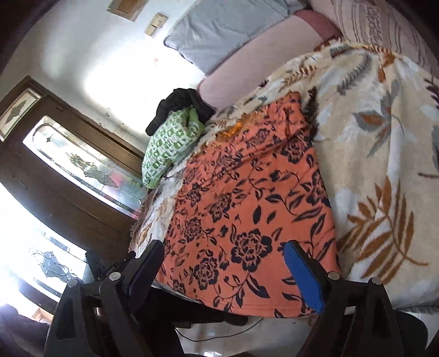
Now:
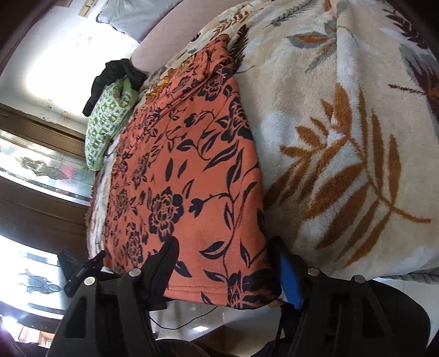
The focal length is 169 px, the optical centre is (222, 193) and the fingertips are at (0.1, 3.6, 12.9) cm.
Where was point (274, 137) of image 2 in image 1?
[344, 207]
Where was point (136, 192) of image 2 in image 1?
[215, 225]
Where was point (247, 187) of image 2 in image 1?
[328, 241]
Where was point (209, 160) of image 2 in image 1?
[296, 215]
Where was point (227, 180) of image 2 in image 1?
[311, 232]
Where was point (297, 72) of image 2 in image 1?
[361, 156]
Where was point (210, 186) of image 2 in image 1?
[297, 234]
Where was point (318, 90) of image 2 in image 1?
[374, 176]
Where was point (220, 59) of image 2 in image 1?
[301, 125]
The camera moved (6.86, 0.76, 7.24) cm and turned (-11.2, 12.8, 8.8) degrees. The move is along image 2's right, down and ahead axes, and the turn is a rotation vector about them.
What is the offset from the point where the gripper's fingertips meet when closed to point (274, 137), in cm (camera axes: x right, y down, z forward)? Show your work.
In image 1: (344, 207)
Lens distortion: too large to triangulate
Depth ≈ 13.4 cm
Right of the camera ≈ 4.4 cm
Down from the camera ≈ -4.8 cm
Offset = (right, down, depth) - fingertips = (4.4, -4.8, 13.4) - (0.1, 3.6, 12.9) = (4.3, -8.4, 0.5) cm
Would closing now pinch that exact spot? no
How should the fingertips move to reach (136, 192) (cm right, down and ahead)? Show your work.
In image 1: (215, 225)
Lens distortion: too large to triangulate
Depth ≈ 28.6 cm
Right of the camera ≈ -16.0 cm
Down from the camera ≈ -0.2 cm
Offset = (right, down, depth) - fingertips = (-16.0, -0.2, 28.6) - (0.1, 3.6, 12.9) = (-16.1, -3.8, 15.7) cm
Would closing now pinch that exact spot? no
